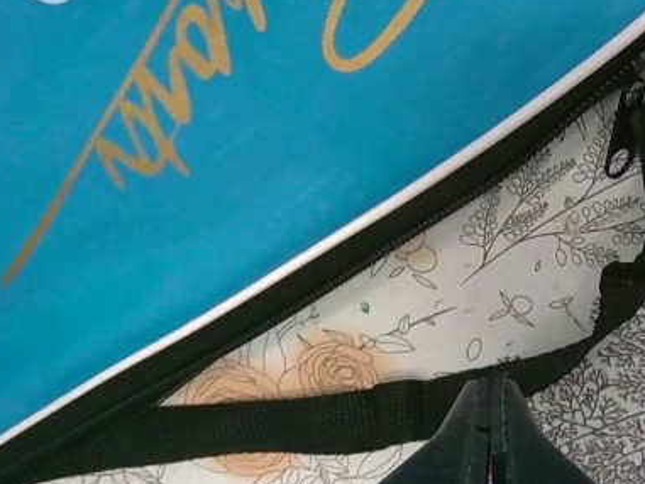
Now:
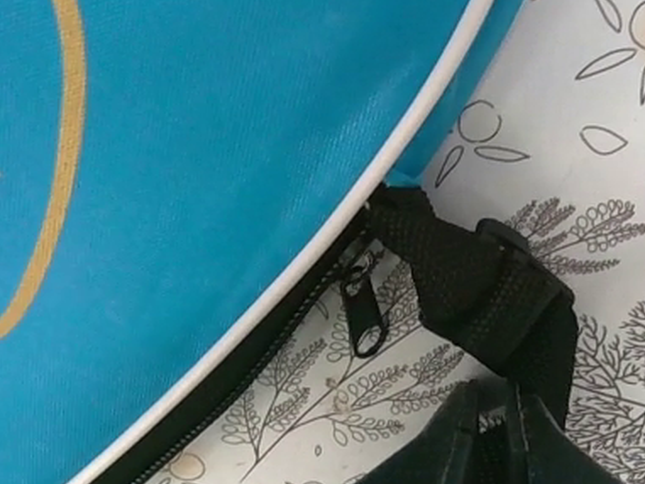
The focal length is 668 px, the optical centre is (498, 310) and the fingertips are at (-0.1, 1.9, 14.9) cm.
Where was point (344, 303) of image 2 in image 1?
[616, 114]
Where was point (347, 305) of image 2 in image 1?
[618, 116]
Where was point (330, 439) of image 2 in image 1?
[552, 257]
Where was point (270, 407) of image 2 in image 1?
[509, 215]
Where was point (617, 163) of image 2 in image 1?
out of view
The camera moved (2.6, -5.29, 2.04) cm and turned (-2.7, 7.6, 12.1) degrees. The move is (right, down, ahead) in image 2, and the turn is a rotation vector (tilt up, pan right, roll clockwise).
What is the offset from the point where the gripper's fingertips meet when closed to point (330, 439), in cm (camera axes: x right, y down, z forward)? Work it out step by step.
Same point in image 1: (552, 257)
Lens distortion: small
With the camera's turn undone = (552, 257) rotated by (2.7, -7.6, -12.1) degrees = (448, 225)
Disparity in y = 225 − 439 = -214 px
Pixels from centre = 225 − 310 = -85 px
Depth = (focal length × move down − pixels from centre × move ahead) / disparity = (668 × (-5.29) − (-85) × 2.04) / (-214) = (-3533.72 − (-173.4)) / (-214) = -3360.32 / (-214) = 15.7 cm
Right of the camera = (x − centre x) × depth / focal length = (330 − 498) × 15.7 / 668 = -3.9 cm
Down from the camera = (y − centre y) × depth / focal length = (439 − 310) × 15.7 / 668 = 3.0 cm
From the fingertips = (right, down, depth) − fingertips = (-3.9, 3.0, 15.7) − (-0.1, 1.9, 14.9) = (-3.8, 1.1, 0.8) cm
If I closed now, would that point be between the fingertips? maybe
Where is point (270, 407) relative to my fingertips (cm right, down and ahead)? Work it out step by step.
Same point in image 1: (509, 215)
Lens distortion: small
With the camera's turn undone = (509, 215) rotated by (2.7, -7.6, -12.1) degrees = (396, 191)
Disparity in y = 191 − 407 = -216 px
Pixels from centre = 191 − 310 = -119 px
Depth = (focal length × move down − pixels from centre × move ahead) / disparity = (668 × (-5.29) − (-119) × 2.04) / (-216) = (-3533.72 − (-242.76)) / (-216) = -3290.96 / (-216) = 15.2 cm
Right of the camera = (x − centre x) × depth / focal length = (270 − 498) × 15.2 / 668 = -5.2 cm
Down from the camera = (y − centre y) × depth / focal length = (407 − 310) × 15.2 / 668 = 2.2 cm
From the fingertips = (right, down, depth) − fingertips = (-5.2, 2.2, 15.2) − (-0.1, 1.9, 14.9) = (-5.1, 0.3, 0.3) cm
If I closed now, would that point be between the fingertips? no
